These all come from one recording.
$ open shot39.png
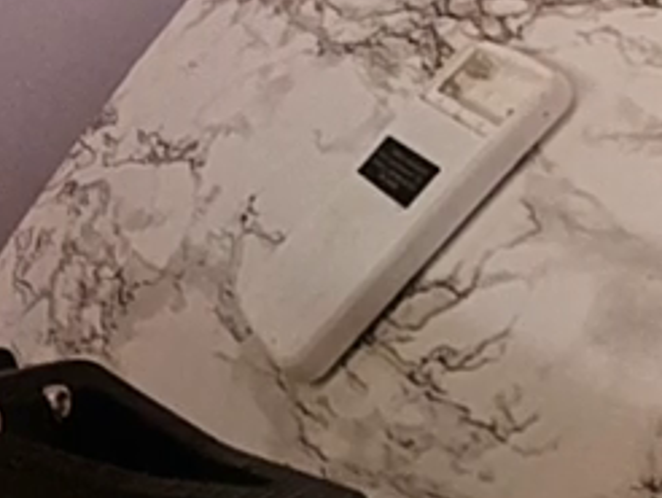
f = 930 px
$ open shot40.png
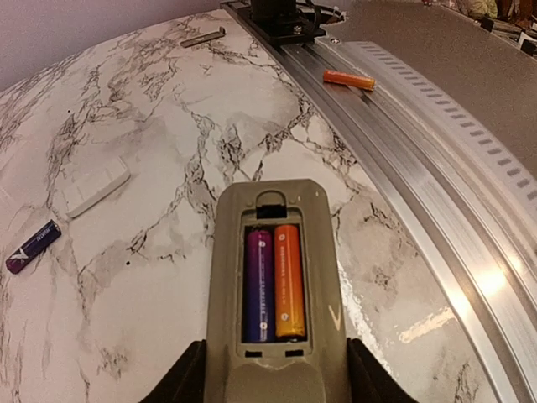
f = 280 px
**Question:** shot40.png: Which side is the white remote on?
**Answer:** left

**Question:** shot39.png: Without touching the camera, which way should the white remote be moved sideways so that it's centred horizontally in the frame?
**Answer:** left

